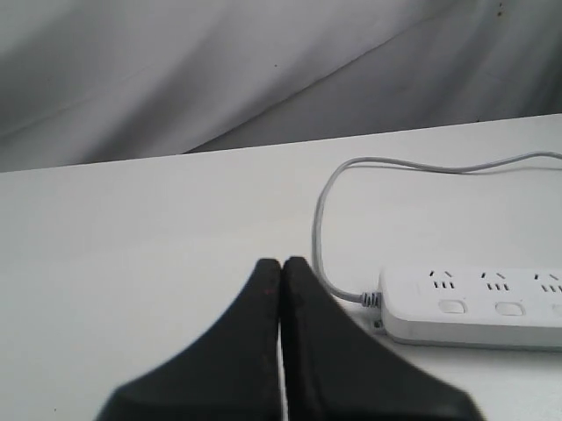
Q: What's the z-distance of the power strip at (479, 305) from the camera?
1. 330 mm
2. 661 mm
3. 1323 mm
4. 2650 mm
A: 1. 330 mm
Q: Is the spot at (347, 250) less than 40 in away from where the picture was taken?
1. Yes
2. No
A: 1. Yes
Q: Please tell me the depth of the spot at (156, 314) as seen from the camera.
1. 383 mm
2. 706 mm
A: 1. 383 mm
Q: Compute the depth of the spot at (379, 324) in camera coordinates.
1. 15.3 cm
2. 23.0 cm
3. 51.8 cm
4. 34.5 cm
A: 4. 34.5 cm
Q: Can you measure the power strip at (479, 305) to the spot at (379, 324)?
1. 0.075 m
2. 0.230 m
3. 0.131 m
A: 1. 0.075 m
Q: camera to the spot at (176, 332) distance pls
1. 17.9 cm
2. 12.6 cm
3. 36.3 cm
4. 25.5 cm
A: 3. 36.3 cm
